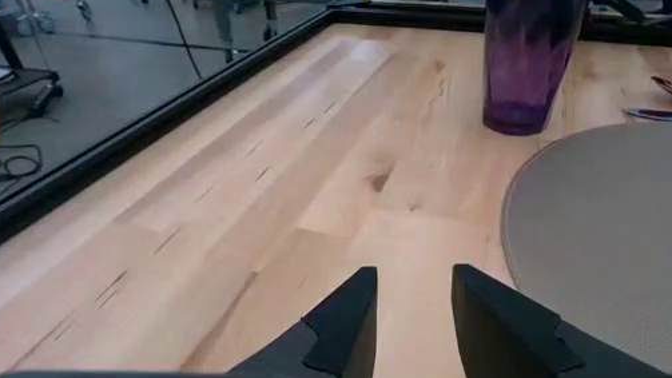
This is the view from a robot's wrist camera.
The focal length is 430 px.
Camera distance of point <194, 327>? around 24.4 centimetres
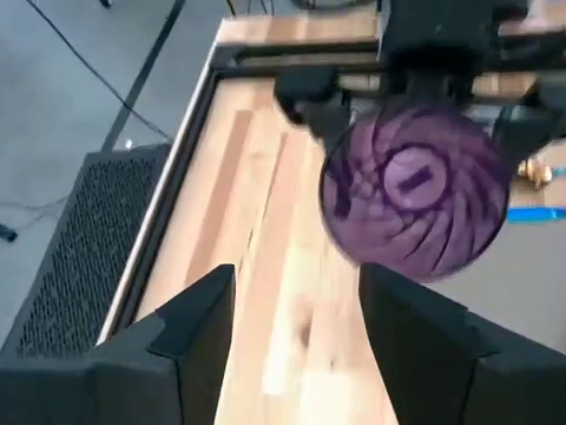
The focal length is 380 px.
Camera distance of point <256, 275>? around 49.9 centimetres
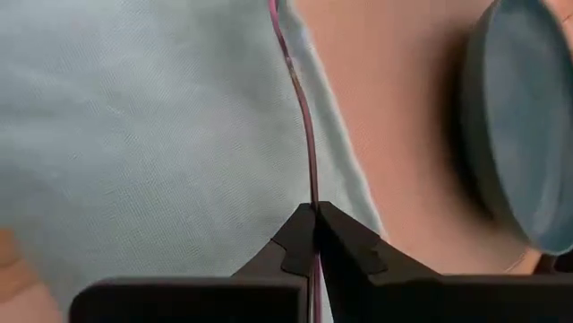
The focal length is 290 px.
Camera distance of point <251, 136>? around 12.1 centimetres
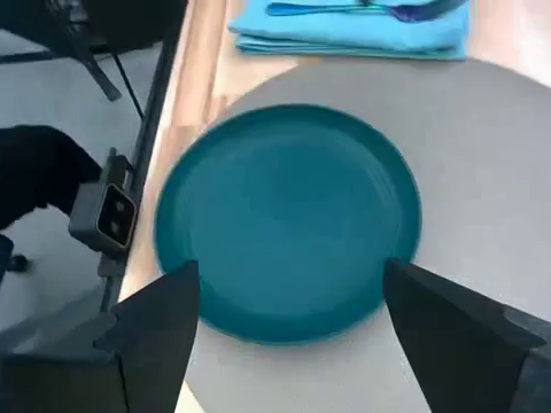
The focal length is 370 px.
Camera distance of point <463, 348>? around 7.4 centimetres
